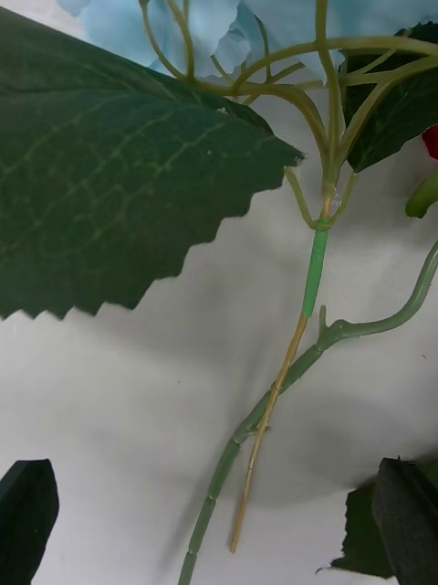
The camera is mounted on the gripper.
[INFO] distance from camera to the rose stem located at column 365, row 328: 15.5 cm
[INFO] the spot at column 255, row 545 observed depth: 18.5 cm
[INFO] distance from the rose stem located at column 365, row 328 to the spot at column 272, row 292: 4.4 cm
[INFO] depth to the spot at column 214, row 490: 17.4 cm
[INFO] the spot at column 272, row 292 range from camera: 15.1 cm
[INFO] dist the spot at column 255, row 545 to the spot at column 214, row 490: 4.2 cm
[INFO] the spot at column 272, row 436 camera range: 16.8 cm
